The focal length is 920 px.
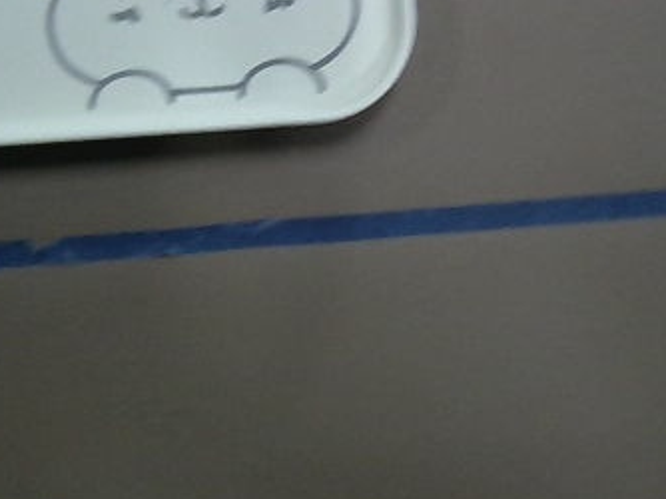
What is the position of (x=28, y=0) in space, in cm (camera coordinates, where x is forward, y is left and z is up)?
(32.8, 11.2, 9.1)

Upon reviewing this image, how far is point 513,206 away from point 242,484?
141mm

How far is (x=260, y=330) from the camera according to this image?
1.115 ft

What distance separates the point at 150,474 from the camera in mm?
343

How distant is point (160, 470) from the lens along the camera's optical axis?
343mm

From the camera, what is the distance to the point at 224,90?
0.332 meters

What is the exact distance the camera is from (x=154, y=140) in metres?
0.334

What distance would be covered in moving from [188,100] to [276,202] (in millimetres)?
49

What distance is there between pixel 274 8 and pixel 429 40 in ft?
0.190

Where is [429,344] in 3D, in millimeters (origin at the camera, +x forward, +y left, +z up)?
(341, -35, -34)

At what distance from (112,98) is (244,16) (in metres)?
0.057

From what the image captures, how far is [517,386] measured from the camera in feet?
1.123

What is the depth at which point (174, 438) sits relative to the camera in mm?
342

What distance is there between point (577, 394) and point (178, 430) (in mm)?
145

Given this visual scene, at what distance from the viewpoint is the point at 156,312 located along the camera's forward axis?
33.9 cm

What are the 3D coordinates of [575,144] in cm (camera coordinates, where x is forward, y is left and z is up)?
(33.7, -8.8, 3.8)

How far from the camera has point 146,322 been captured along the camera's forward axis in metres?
0.339

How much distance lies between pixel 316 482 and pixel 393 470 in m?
0.029
